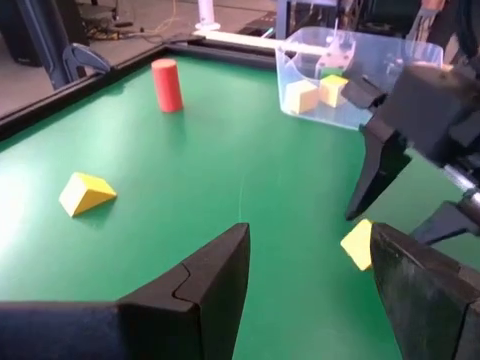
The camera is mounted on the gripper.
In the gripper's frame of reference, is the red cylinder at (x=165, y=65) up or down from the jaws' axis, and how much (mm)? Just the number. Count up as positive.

56

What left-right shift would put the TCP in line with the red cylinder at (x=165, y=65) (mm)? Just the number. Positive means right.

-158

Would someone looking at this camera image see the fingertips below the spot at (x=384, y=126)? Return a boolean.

true

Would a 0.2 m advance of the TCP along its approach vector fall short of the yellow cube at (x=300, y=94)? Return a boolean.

true

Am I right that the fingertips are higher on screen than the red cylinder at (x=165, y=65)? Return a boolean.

false

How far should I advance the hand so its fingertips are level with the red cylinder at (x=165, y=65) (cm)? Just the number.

33

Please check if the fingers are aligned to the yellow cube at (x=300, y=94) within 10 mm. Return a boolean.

false

